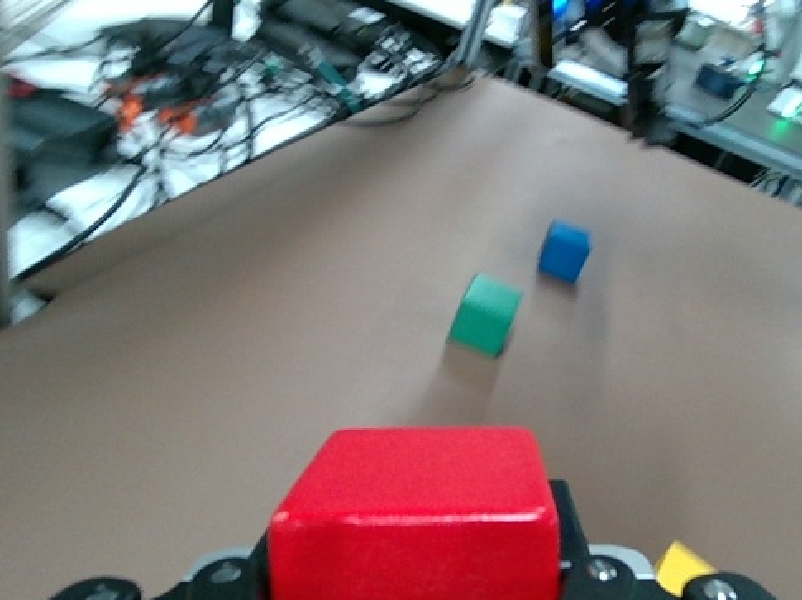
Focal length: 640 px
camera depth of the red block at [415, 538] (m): 0.110
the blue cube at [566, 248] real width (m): 0.051
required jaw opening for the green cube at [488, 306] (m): 0.051
